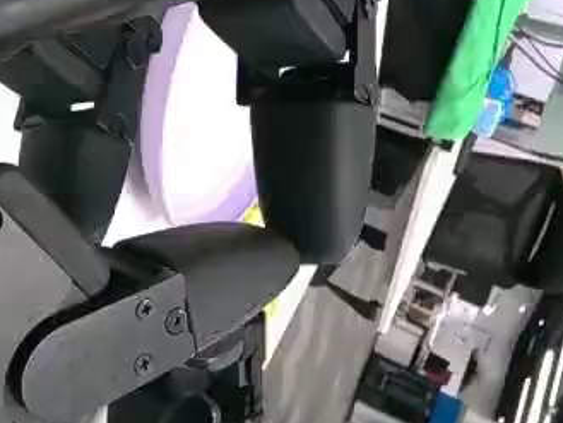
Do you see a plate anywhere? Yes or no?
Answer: yes
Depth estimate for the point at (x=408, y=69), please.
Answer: 3.5 ft
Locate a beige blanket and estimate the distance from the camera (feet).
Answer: I don't see any beige blanket in this image.
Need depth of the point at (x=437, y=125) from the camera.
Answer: 3.6 ft
